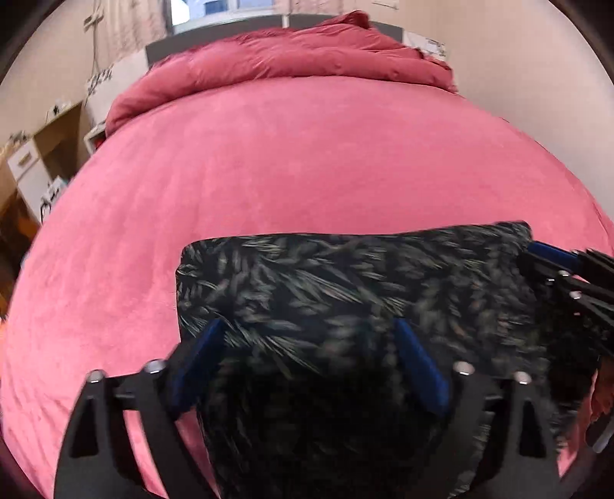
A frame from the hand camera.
Tell me how much more distant the pink bed cover at (307, 161) is than the pants at (345, 299). Answer in metres. A rough figure will do. 0.14 meters.
Point (297, 220) or point (304, 336): which one is farther away from the camera? Point (297, 220).
Give me the depth of point (398, 440). Answer in metres. A rough figure will do. 0.08 meters.
depth from camera for point (385, 77)
Answer in metres. A rough figure will do. 0.76 meters.
